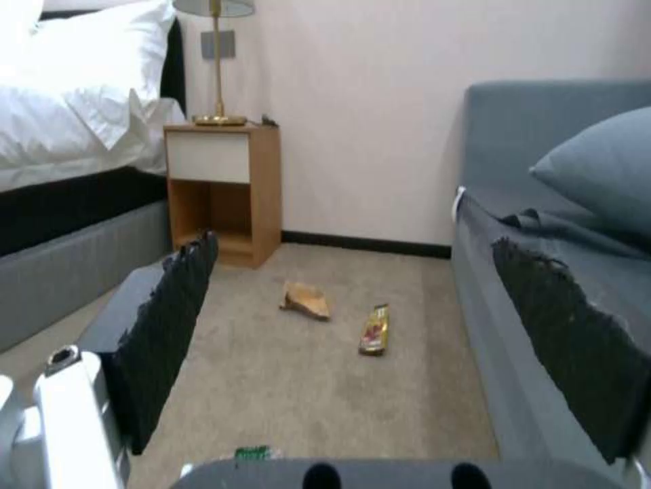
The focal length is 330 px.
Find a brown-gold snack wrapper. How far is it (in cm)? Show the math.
Pixel: (373, 341)
Opposite edges: (363, 328), (387, 330)
Size in pixels = √((387 - 363)² + (330 - 328)²) = 24 px
True size ≈ 7.4 cm
Depth = focal length × true size / size in pixels = 330 × 7.4 / 24 = 101.8 cm
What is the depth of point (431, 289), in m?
1.282
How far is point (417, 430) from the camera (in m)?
0.713
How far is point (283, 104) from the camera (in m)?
1.591
